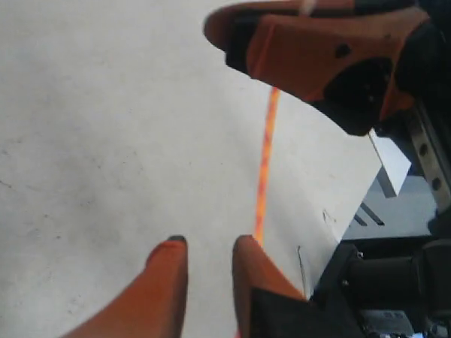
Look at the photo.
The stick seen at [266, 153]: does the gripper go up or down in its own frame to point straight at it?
Down
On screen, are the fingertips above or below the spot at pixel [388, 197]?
Below
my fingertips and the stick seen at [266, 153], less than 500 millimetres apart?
Yes
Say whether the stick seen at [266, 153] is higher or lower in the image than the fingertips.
Higher
